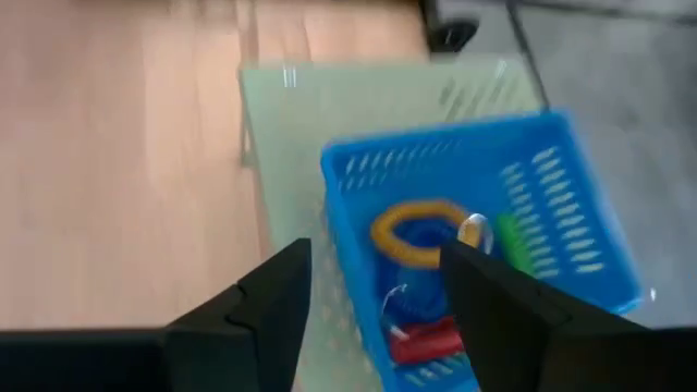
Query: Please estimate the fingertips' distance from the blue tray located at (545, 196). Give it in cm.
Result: 15.6 cm
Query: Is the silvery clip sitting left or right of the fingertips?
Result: Right
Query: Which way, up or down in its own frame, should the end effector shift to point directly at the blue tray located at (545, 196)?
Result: Down
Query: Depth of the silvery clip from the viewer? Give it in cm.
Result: 19.4 cm
